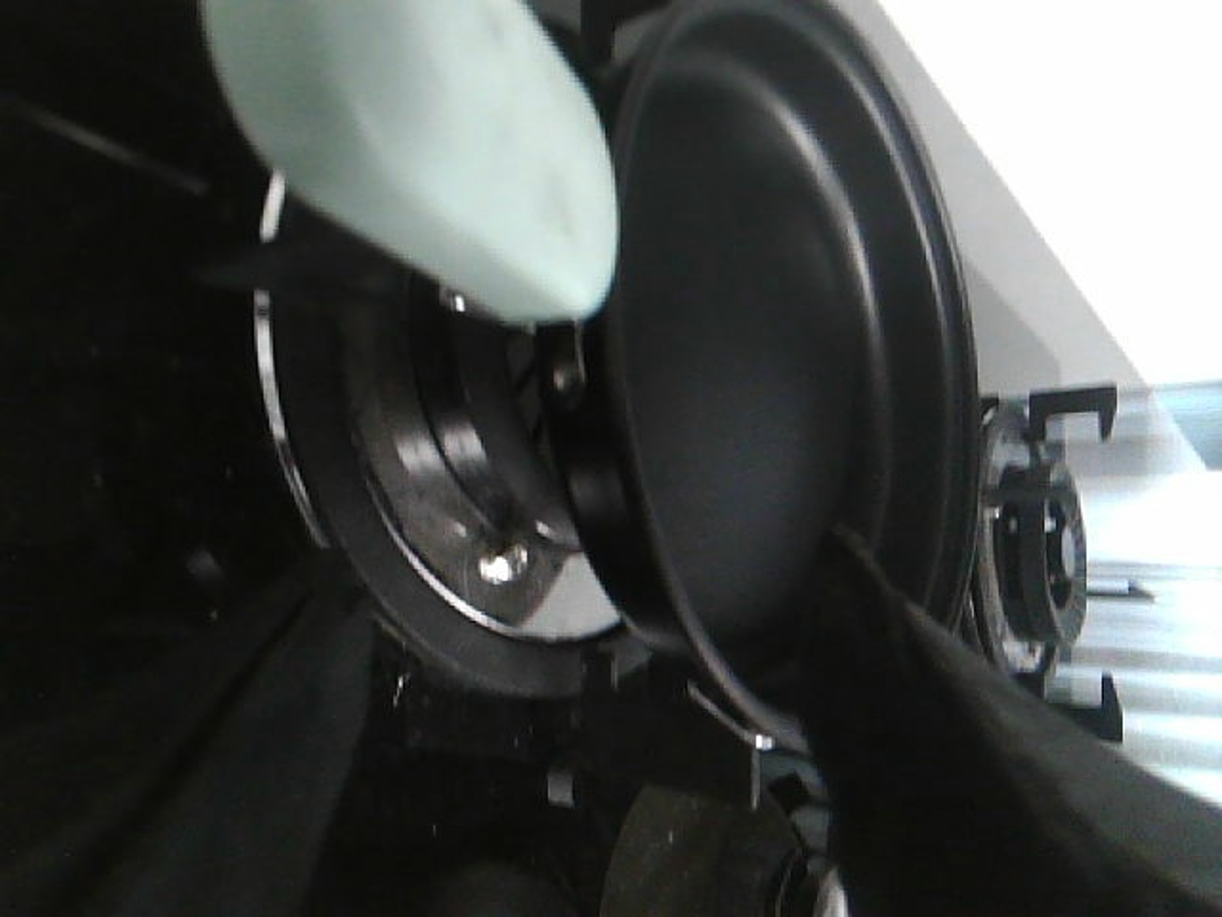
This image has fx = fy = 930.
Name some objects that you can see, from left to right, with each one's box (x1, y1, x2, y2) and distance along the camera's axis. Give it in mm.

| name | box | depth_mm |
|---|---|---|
| black gas stove | [0, 0, 1115, 917] | 213 |
| light green spatula | [202, 0, 619, 325] | 87 |
| black frying pan | [552, 0, 978, 747] | 245 |

